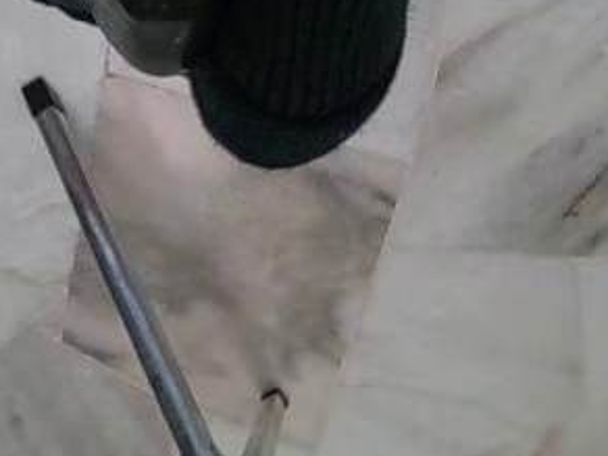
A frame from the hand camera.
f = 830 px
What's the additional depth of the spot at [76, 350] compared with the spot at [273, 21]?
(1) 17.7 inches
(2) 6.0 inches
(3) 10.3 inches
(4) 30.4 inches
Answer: (4)
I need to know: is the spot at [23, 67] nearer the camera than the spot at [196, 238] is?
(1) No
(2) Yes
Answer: (2)
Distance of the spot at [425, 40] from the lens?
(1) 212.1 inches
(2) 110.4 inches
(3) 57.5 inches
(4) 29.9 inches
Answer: (4)
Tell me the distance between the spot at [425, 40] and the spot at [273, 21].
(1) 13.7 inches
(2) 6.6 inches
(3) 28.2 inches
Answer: (3)
